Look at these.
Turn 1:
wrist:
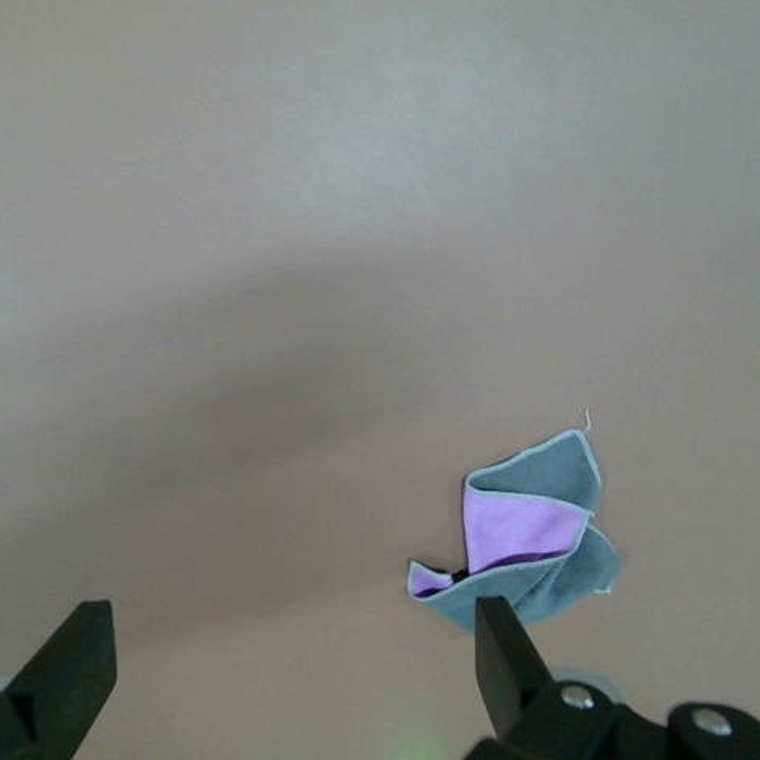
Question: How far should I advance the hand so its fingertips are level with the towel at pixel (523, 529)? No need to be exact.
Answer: around 39 centimetres

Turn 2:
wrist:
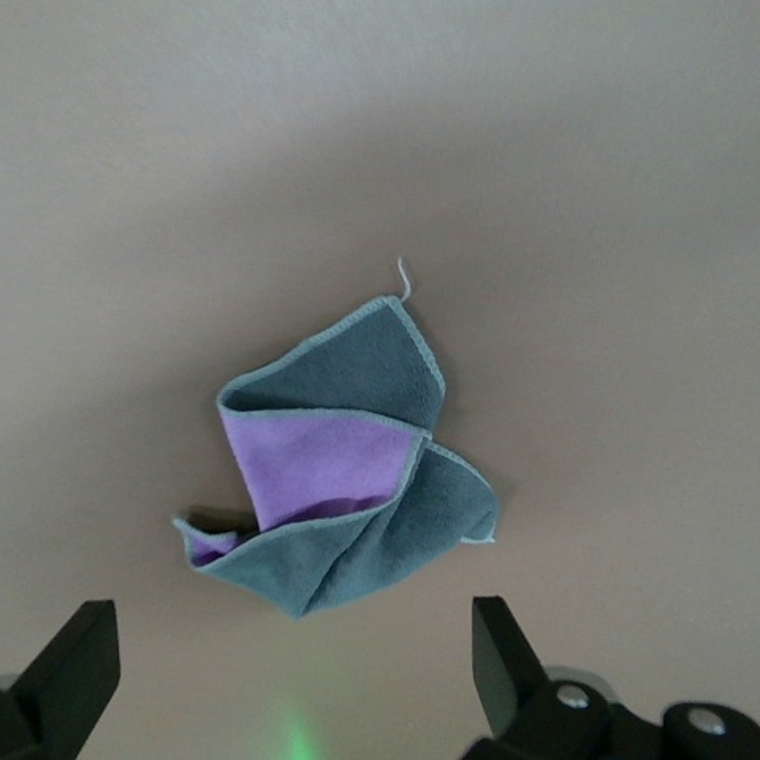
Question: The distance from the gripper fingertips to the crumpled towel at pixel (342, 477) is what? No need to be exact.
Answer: around 20 centimetres

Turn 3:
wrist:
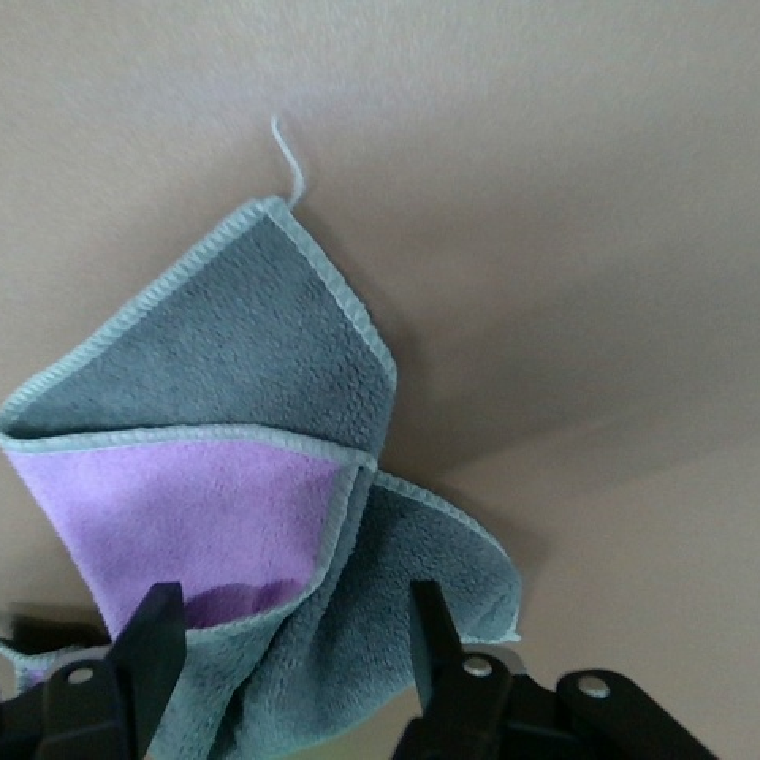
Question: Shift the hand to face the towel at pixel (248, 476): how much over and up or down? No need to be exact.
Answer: 2 centimetres to the left and 3 centimetres up

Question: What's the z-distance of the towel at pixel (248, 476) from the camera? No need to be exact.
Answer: around 19 centimetres

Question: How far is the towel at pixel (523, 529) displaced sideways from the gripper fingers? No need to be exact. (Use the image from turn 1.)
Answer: 19 centimetres to the right

